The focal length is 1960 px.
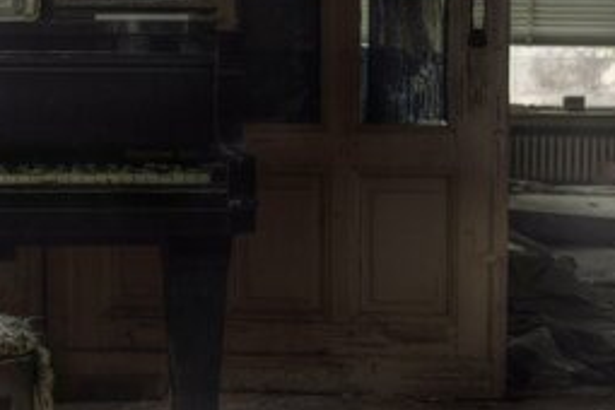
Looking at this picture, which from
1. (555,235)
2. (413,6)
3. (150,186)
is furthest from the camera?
(555,235)

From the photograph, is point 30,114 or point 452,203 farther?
point 452,203

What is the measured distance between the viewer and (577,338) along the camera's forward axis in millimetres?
6315

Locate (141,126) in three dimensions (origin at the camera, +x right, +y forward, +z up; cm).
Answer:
(-34, 398, 16)

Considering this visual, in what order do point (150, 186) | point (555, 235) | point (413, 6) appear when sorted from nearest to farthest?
1. point (150, 186)
2. point (413, 6)
3. point (555, 235)

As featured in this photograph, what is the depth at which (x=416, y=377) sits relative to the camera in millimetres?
5526

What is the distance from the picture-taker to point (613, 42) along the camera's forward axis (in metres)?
11.6

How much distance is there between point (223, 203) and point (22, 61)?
20.1 inches

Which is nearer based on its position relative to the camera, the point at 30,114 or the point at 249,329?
the point at 30,114

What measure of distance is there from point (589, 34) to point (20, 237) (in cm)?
824

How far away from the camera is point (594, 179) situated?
36.7ft

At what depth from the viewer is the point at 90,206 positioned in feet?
12.4

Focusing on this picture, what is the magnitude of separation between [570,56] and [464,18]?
6.41m

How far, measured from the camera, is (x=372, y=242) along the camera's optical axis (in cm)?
552

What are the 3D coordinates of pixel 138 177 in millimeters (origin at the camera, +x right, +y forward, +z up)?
(-330, 3814, 54)

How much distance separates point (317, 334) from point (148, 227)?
179 cm

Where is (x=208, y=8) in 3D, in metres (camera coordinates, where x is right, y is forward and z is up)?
(-0.20, 4.01, 0.40)

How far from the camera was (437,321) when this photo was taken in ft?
18.1

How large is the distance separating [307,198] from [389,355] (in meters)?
0.50

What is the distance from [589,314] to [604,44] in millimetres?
4939

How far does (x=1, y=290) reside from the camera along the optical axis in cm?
531

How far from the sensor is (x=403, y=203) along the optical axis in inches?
217

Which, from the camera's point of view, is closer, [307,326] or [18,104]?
[18,104]
